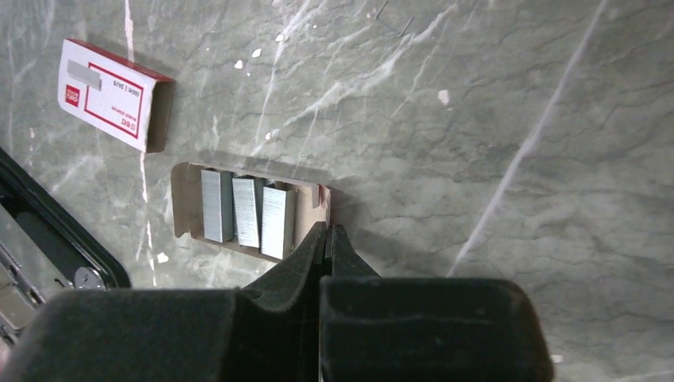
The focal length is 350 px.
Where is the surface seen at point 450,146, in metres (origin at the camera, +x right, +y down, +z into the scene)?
(0.041, -0.016, 0.131)

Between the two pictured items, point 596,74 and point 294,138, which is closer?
point 596,74

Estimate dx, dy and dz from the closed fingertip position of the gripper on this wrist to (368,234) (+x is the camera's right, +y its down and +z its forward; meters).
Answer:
(0.017, 0.001, 0.000)

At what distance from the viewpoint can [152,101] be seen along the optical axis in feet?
0.548

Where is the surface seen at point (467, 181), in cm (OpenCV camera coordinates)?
(4.7, -0.3, 13.1)

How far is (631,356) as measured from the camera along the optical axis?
0.121 m

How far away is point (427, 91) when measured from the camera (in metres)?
0.130

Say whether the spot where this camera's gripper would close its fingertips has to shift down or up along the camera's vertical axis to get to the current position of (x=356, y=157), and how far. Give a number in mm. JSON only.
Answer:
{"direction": "up", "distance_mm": 32}

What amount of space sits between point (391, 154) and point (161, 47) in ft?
0.425

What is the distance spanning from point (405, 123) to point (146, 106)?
126 millimetres

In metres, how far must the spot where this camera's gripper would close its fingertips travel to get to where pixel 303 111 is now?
0.054

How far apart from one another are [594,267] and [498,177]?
0.149ft

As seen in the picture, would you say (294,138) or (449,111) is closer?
(449,111)

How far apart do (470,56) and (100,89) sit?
18.2cm

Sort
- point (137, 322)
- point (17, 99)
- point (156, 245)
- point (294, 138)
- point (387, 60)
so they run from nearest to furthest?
point (137, 322) < point (387, 60) < point (294, 138) < point (156, 245) < point (17, 99)

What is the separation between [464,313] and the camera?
0.105 feet

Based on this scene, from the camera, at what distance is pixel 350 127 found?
144 mm

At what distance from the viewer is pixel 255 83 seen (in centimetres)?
15.7

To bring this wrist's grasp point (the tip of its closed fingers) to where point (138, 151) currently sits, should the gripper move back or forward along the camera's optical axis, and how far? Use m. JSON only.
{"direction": "forward", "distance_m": 0.044}

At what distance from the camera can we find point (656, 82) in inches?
4.12

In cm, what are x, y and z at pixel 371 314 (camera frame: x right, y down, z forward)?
(0.3, 1.2, 3.2)

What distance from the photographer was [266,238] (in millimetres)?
158

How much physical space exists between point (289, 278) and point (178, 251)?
13.6 cm

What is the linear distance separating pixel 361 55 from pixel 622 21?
0.085 metres

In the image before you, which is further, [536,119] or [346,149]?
[346,149]

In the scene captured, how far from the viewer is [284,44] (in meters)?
0.148

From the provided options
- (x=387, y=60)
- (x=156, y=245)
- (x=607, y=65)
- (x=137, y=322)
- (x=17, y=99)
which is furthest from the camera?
(x=17, y=99)
